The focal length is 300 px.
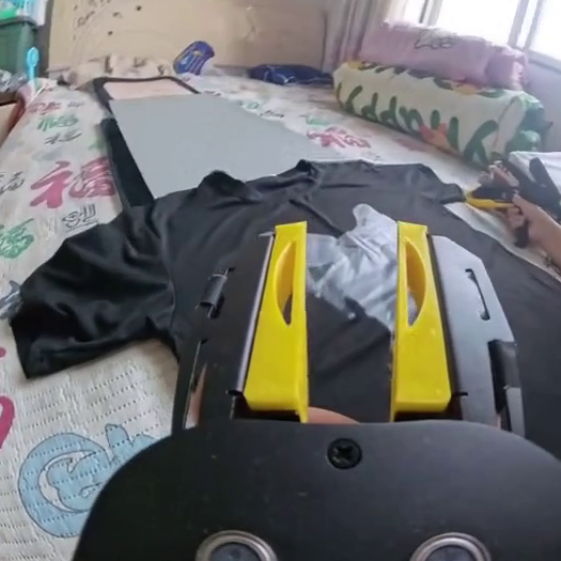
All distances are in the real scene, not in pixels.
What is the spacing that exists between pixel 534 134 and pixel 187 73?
236.0 cm

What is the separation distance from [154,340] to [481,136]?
4.546ft

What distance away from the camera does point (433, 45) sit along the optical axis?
43.81 inches

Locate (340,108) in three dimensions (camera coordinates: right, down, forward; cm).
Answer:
(34.4, -108.5, 166.9)

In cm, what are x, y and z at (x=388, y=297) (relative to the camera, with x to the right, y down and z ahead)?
(15.4, 2.8, 41.8)

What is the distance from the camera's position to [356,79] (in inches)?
57.75

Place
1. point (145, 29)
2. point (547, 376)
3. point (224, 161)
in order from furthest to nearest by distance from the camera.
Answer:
point (145, 29) → point (224, 161) → point (547, 376)

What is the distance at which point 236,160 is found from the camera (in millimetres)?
749

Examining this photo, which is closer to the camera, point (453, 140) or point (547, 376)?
point (547, 376)

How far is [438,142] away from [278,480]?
155.2 centimetres

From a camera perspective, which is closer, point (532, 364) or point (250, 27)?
point (532, 364)

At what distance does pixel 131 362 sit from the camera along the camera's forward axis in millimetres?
336

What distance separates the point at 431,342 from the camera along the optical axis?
0.234 ft

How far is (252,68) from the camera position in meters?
2.117

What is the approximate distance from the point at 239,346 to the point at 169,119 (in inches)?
45.87

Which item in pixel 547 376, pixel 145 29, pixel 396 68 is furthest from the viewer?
pixel 145 29

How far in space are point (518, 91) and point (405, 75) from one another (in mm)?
621

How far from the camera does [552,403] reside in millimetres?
274

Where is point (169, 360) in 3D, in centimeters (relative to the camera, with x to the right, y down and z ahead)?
(-13.1, 9.4, 34.4)

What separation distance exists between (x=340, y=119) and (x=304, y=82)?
1.077m

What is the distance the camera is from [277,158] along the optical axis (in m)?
0.790

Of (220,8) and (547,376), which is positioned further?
(220,8)

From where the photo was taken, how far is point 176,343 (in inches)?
13.72
